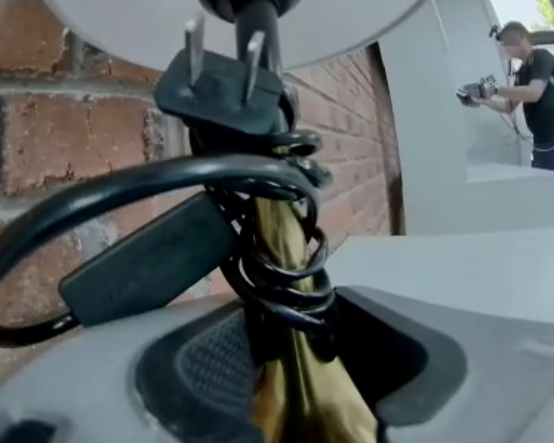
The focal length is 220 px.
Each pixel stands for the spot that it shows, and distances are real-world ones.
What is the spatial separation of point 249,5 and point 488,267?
1.081ft

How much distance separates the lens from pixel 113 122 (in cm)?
10.8

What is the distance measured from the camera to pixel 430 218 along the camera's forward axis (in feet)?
2.430

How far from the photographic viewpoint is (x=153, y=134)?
0.129 meters

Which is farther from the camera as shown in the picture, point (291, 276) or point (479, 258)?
point (479, 258)

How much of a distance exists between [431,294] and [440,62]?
2.785 feet

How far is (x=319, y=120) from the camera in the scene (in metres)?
0.323

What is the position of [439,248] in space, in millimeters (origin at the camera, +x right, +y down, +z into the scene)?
(234, 47, 283)

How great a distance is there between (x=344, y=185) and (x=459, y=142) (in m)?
0.585

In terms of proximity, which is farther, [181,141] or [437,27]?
[437,27]

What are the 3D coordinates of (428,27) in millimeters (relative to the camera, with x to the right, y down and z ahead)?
(561, -706, 526)

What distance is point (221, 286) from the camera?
17.8 cm

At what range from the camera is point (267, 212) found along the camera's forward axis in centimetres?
9.0

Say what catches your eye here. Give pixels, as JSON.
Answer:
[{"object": "brass stem", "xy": [304, 384]}, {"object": "plug", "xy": [218, 94]}]

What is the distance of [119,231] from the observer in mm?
118

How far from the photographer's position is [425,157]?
69.1cm

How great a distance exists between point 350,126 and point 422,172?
45.2 centimetres

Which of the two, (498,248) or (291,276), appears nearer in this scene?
(291,276)
